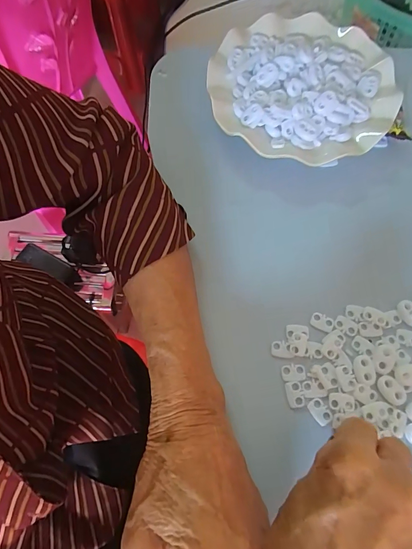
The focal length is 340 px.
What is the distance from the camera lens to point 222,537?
16.6 centimetres

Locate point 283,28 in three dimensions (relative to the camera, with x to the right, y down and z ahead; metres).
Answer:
(0.079, -0.251, 0.350)

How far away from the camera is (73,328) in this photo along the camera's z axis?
365mm

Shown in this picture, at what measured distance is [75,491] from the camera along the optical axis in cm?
33.5

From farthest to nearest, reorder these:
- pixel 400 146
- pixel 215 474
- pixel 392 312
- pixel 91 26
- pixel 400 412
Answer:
pixel 91 26 → pixel 400 146 → pixel 392 312 → pixel 400 412 → pixel 215 474

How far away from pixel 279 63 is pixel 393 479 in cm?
34.1

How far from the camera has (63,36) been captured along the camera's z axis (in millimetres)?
610

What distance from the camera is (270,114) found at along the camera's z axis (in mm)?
310

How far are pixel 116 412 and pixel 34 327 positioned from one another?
122 mm

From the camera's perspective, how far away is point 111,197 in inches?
9.72

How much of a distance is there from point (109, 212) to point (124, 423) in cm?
24.0

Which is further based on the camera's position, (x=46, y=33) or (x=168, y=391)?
(x=46, y=33)

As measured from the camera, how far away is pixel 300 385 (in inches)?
9.97

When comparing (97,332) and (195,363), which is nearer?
(195,363)

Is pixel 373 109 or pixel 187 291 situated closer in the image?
pixel 187 291

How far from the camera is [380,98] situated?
1.080 feet

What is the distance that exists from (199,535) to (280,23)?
1.421ft

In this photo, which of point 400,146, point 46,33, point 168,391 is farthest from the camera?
point 46,33

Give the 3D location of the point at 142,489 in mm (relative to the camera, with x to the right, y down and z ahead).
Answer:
(-36, 120, 192)

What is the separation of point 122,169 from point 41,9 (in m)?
0.486

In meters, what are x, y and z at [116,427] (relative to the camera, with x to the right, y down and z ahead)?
(-0.094, 0.160, 0.359)

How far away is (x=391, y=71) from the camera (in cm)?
33.8

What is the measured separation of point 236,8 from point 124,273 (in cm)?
40.1
